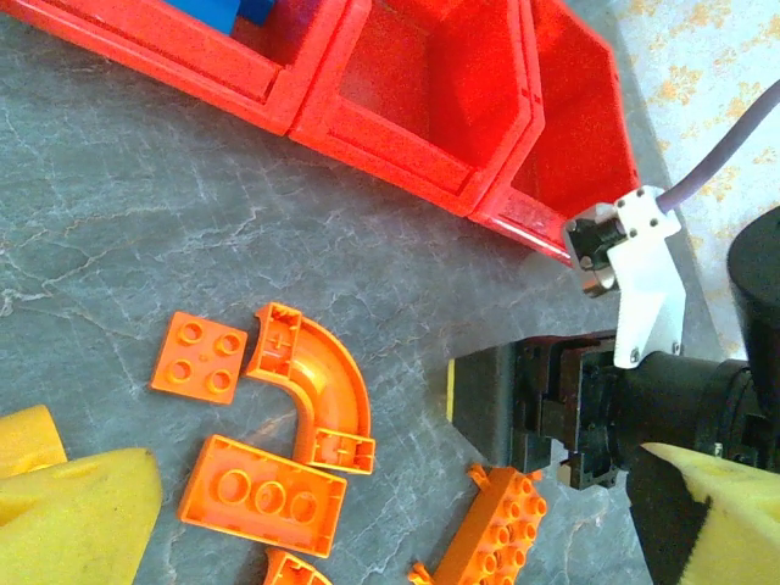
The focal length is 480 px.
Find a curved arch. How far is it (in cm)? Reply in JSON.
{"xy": [299, 356], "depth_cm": 21.6}
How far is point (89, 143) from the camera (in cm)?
20.0
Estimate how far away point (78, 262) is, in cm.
18.5
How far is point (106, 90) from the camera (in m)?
0.210
